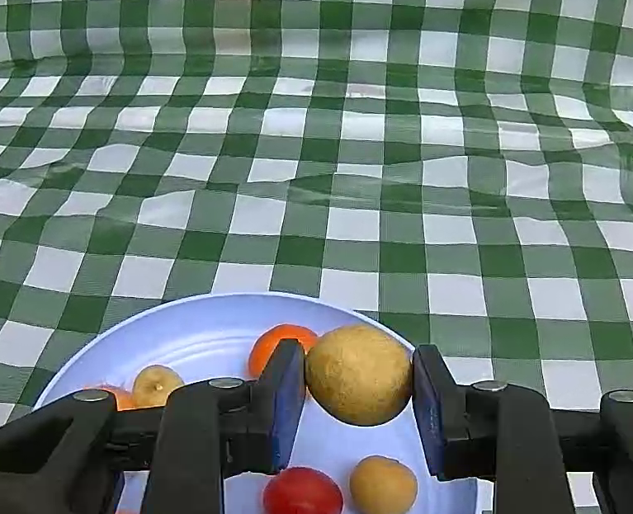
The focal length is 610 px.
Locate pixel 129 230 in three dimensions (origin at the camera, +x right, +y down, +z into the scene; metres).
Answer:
(-0.120, -0.016, 0.384)

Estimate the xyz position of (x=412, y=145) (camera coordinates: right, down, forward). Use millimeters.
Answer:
(71, -83, 452)

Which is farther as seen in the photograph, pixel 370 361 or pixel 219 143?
pixel 219 143

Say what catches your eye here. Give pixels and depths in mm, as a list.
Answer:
- yellowish-brown round fruit [359, 374]: 136 mm

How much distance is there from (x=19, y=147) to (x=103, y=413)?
43.5 centimetres

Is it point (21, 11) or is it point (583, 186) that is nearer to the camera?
point (583, 186)

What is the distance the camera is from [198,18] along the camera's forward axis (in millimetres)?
513

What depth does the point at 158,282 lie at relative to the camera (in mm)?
356

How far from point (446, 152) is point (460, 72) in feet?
0.405

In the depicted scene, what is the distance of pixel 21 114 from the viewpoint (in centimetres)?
49.3

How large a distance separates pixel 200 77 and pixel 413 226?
0.847 ft

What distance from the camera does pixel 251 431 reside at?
0.321 ft

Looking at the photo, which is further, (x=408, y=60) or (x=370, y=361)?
(x=408, y=60)

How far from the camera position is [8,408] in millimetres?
285

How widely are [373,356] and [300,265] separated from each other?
228mm

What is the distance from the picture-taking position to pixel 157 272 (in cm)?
36.2

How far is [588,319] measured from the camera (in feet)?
1.094

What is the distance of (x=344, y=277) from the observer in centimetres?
35.8
